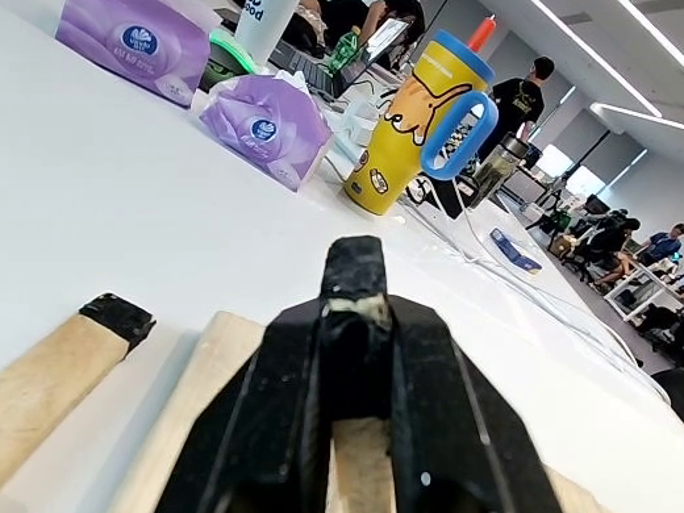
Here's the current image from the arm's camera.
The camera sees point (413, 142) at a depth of 19.0 inches.
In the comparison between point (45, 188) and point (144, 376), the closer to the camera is point (144, 376).
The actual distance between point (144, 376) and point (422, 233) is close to 18.6 inches.
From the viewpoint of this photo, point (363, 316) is 2.9 inches away.
